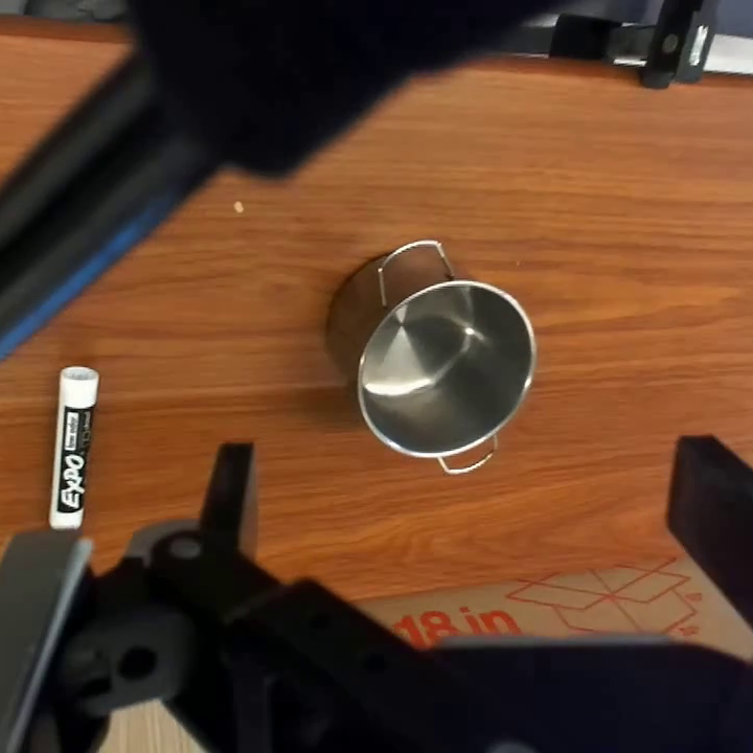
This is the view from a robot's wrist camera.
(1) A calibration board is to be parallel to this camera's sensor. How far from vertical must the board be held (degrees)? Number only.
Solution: 58
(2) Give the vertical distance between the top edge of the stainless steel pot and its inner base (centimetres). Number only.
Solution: 6
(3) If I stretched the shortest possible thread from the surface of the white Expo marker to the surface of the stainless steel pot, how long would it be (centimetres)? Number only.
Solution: 12
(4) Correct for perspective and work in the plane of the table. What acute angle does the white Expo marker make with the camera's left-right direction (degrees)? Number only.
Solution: 76
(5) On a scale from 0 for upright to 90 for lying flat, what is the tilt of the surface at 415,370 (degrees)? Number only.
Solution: 84
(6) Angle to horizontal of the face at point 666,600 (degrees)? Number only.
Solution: 87
